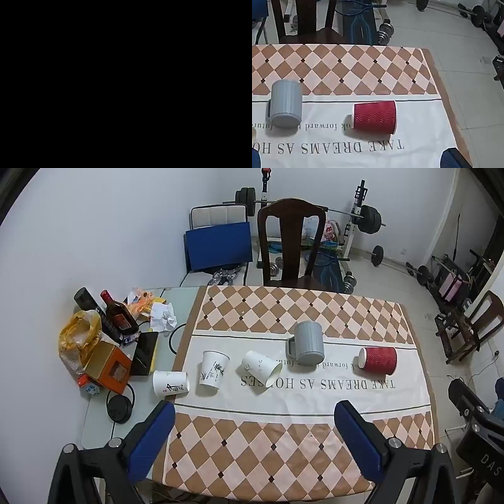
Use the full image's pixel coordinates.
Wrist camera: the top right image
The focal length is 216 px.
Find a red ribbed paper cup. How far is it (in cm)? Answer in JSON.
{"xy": [375, 117], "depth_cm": 50.8}
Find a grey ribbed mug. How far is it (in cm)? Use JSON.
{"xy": [286, 103], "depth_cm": 48.4}
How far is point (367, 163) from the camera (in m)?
0.501
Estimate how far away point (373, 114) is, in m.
0.511
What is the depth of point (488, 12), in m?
2.498
